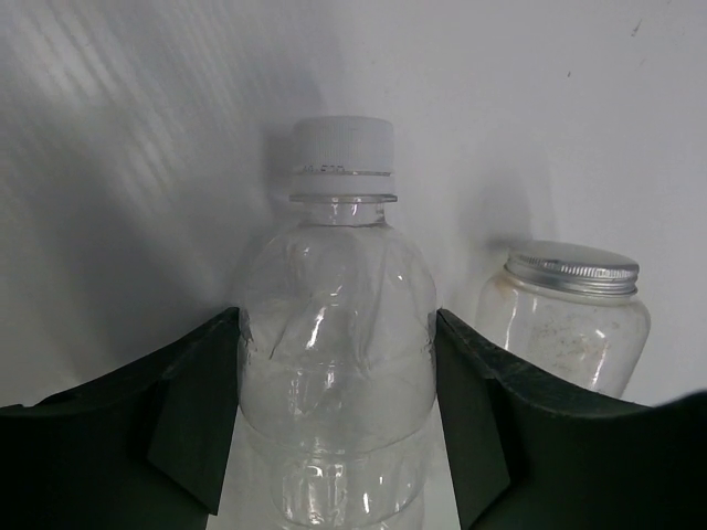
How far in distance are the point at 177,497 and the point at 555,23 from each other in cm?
24.3

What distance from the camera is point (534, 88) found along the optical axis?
207 mm

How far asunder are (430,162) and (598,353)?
10.3 cm

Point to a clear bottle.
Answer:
[337, 254]

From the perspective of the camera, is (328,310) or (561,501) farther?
(328,310)

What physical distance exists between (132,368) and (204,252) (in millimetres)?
55

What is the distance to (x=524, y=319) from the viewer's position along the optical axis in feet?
0.583

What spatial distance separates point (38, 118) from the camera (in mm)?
111

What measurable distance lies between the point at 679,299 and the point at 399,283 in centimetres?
34.5

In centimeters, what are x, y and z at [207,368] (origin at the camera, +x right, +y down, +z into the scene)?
(-4.0, 2.6, 11.4)

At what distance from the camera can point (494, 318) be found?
0.192 metres

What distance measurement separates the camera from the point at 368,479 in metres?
0.134

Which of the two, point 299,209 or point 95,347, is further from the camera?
point 299,209

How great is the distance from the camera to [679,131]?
11.61 inches

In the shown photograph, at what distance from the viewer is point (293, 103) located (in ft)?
0.479

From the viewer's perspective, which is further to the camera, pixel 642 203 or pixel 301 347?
pixel 642 203

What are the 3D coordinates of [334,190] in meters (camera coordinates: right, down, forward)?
(-0.006, -0.023, 0.121)

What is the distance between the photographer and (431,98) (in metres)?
0.176
